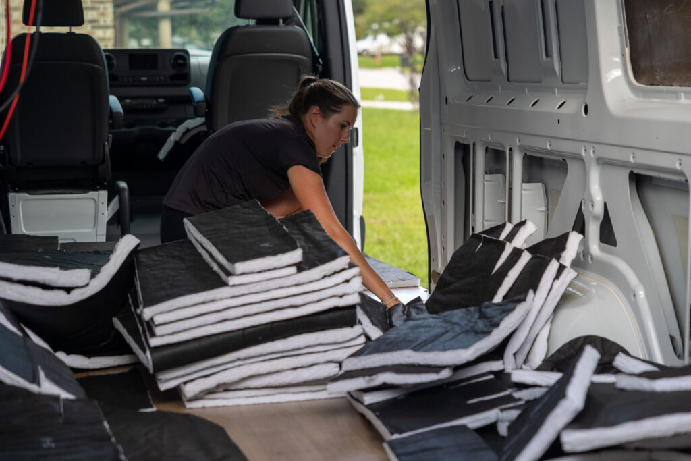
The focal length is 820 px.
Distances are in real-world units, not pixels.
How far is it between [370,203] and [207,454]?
11015 millimetres

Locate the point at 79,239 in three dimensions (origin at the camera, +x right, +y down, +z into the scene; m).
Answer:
(-1.60, 0.06, 4.95)

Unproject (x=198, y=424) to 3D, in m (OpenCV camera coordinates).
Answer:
(-0.23, 0.30, 1.26)

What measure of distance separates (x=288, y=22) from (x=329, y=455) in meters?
4.13

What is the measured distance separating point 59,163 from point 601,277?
3992 millimetres

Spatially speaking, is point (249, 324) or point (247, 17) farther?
point (247, 17)

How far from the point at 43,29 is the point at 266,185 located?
4.41 metres

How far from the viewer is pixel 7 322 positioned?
145 cm

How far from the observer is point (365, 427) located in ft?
4.45

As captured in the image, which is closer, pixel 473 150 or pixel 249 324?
pixel 249 324

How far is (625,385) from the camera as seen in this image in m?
1.11

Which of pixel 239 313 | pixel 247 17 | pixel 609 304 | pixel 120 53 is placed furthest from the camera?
pixel 120 53

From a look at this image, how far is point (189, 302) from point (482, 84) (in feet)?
4.33

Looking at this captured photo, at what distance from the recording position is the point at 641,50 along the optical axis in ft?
5.49

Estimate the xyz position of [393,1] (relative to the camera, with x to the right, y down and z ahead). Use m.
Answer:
(0.96, -4.54, 16.36)

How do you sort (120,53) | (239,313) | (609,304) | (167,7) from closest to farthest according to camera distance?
(239,313), (609,304), (120,53), (167,7)

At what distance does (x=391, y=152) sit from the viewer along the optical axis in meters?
14.7

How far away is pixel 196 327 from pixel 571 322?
72 cm

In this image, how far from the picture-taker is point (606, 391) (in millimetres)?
1110

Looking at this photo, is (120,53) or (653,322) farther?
(120,53)

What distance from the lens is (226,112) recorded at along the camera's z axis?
4699 millimetres

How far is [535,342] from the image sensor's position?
5.02 feet

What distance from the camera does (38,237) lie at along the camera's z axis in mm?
2246
